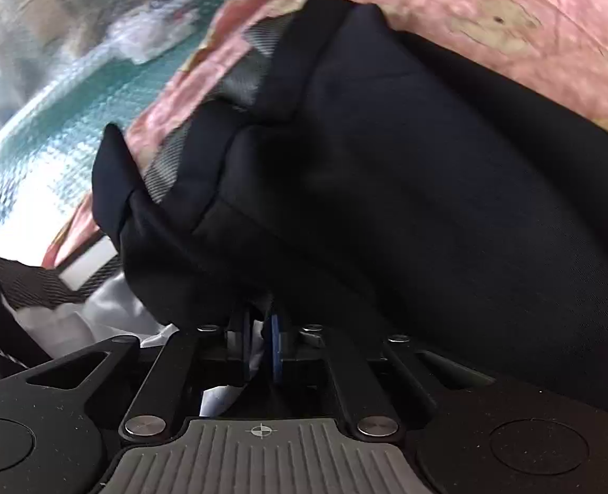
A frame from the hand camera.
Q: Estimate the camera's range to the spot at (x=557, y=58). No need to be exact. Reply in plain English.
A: The spot at (x=557, y=58) sits 0.18 metres from the camera.
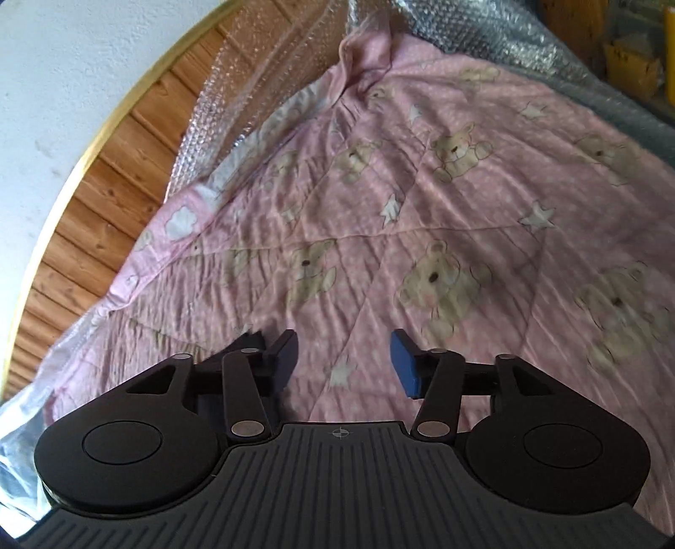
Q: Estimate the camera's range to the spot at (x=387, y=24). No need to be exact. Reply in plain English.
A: The spot at (x=387, y=24) sits 0.31 metres from the camera.
